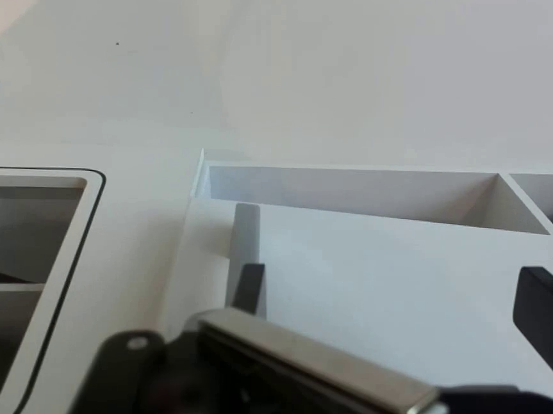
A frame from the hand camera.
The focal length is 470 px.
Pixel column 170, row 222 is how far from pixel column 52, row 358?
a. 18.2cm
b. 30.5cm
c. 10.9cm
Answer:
c
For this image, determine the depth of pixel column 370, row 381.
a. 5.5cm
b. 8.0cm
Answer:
b
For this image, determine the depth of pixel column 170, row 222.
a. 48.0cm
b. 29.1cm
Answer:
b
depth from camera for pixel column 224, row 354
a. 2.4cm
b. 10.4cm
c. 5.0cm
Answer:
b
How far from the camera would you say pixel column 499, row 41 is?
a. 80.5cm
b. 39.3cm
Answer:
b
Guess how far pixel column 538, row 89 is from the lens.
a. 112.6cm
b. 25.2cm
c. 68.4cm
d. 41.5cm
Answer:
d
